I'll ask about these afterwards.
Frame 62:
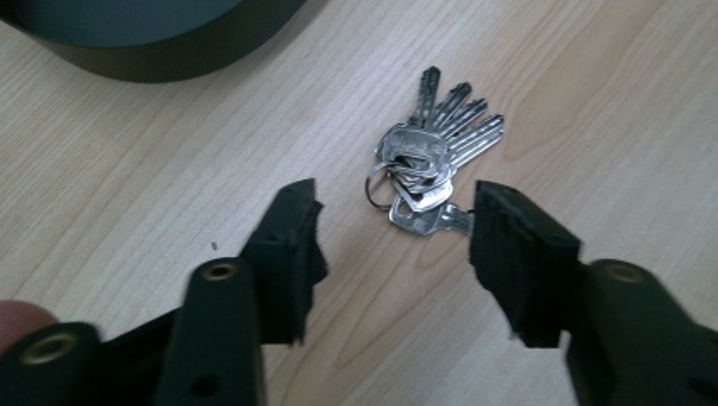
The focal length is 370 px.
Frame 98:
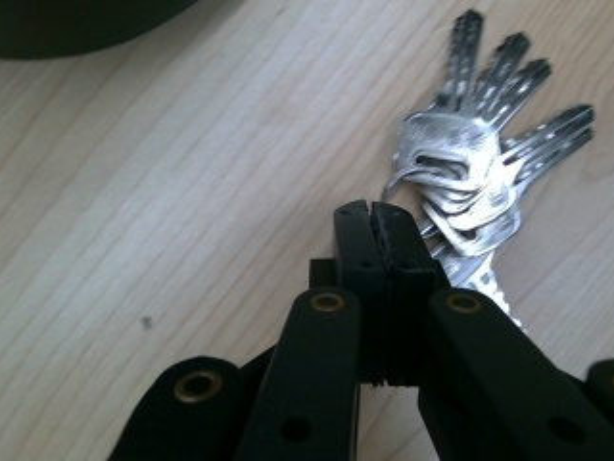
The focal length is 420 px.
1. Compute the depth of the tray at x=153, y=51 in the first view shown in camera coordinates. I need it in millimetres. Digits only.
134
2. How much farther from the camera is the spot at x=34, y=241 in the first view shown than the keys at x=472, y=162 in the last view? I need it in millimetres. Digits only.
42
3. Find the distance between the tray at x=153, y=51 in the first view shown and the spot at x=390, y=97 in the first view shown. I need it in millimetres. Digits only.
93
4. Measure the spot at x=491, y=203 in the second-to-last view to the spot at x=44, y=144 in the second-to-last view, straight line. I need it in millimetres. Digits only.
181
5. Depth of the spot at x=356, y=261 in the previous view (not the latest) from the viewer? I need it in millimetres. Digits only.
149
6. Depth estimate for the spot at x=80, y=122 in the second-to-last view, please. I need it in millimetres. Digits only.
157
